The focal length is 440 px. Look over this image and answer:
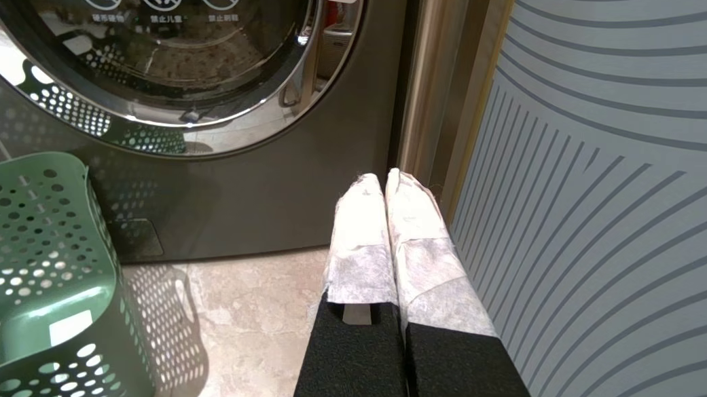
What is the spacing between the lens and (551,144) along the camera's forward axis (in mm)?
262

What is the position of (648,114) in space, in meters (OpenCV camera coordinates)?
(0.136, -0.039, 0.202)

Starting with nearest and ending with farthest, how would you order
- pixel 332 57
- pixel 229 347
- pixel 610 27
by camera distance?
pixel 610 27 → pixel 332 57 → pixel 229 347

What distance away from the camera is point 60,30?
0.558 metres

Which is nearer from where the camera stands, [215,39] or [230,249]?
[215,39]

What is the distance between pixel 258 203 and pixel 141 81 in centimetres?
28.7

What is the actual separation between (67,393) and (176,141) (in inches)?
14.53

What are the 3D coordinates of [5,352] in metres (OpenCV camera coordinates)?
(-0.593, 0.263, 0.732)

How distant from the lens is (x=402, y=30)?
64.8 cm

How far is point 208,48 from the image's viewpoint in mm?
603

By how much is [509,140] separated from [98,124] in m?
0.598

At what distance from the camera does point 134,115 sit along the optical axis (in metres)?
0.642

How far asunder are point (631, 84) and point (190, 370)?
2.482 ft

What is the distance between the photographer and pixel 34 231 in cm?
73.4

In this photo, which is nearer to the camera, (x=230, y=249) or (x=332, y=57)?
(x=332, y=57)

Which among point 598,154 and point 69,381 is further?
point 69,381

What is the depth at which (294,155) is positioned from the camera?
29.40 inches

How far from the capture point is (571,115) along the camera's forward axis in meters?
0.242

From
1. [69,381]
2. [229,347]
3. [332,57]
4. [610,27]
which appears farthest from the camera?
[229,347]

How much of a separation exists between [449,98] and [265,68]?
435 millimetres

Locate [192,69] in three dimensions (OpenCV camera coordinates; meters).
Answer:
(-0.227, -0.182, 0.618)

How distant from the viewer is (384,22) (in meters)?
0.629

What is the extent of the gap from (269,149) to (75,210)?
350 millimetres
